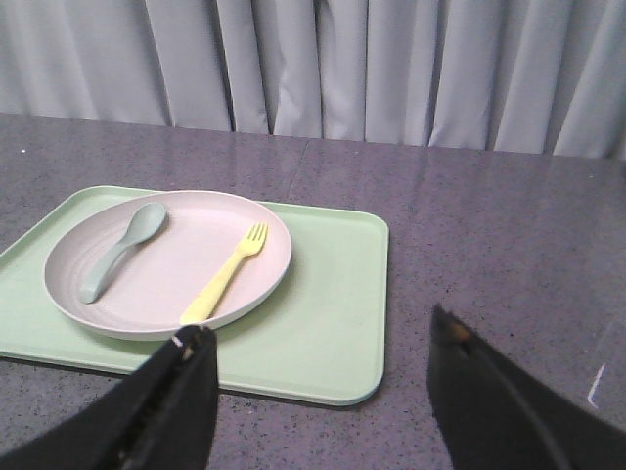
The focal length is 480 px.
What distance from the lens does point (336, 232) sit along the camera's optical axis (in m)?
0.54

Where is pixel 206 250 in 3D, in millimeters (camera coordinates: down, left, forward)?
(27, 116, 506)

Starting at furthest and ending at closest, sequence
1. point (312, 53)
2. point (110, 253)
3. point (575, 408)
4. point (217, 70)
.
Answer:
point (217, 70) > point (312, 53) > point (110, 253) > point (575, 408)

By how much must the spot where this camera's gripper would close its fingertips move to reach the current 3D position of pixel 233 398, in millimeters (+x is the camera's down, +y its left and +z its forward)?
(95, 62, 236)

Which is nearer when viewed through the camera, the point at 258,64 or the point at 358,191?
the point at 358,191

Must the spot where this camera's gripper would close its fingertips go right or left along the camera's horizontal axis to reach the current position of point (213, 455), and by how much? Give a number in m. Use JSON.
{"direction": "left", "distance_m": 0.068}

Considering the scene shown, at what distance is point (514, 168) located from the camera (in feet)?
2.26

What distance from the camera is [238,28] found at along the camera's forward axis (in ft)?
2.37

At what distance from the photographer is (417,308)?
0.43m

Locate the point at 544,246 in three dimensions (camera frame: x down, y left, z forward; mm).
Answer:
(23, -246, 521)

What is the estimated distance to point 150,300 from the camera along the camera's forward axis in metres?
0.44

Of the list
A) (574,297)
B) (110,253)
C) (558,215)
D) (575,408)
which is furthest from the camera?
(558,215)

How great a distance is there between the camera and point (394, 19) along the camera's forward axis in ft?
2.15

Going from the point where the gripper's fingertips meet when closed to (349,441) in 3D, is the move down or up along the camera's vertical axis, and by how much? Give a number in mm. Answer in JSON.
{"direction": "down", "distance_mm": 114}

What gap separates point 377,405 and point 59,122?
750 millimetres

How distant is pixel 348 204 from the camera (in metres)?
0.60

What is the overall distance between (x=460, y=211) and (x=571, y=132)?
0.26m

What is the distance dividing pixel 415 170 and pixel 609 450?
0.64m

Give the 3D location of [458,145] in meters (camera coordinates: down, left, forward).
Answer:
(-0.123, -0.220, 0.745)

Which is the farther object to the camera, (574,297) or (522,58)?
(522,58)

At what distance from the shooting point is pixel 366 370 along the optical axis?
37.1 cm

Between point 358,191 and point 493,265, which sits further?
point 358,191

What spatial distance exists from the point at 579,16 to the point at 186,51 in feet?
1.84

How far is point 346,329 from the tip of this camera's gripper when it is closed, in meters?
0.30

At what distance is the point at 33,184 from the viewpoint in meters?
0.64

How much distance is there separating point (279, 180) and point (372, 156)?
0.523 ft

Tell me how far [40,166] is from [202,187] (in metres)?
0.24
